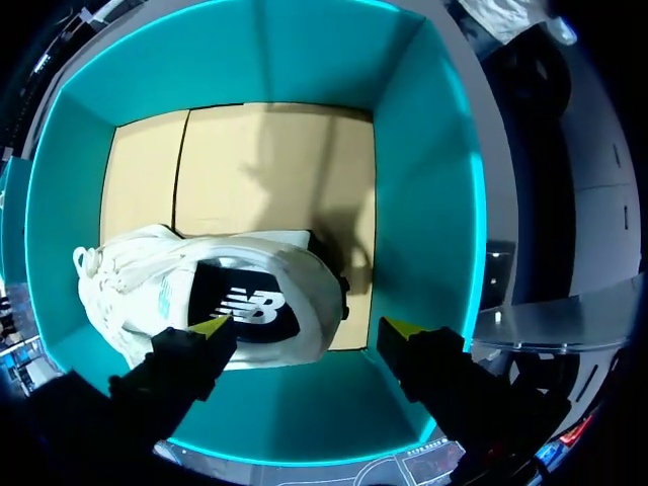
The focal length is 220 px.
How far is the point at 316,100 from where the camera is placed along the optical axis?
0.193 m

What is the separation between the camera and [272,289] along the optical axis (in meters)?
0.162

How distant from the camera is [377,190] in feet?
0.684

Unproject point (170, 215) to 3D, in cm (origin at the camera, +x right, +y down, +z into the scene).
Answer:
(-15.6, -2.9, 18.9)

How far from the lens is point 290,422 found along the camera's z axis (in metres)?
0.106

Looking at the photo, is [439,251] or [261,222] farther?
[261,222]

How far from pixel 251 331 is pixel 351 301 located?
0.341 feet

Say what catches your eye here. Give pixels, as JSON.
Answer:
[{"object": "shoe", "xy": [264, 268]}]

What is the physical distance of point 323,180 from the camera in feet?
0.673

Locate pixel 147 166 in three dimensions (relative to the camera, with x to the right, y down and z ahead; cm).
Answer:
(-20.1, -9.0, 18.3)

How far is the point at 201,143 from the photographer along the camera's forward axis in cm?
19.1

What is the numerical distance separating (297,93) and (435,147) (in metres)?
0.153

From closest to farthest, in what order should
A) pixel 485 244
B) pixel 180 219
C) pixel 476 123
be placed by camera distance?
1. pixel 485 244
2. pixel 180 219
3. pixel 476 123

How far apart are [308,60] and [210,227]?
0.182m

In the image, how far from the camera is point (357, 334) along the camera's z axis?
21.2 cm

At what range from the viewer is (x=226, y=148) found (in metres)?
0.194

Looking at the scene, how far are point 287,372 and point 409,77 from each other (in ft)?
0.885

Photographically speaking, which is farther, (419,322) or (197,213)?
(197,213)
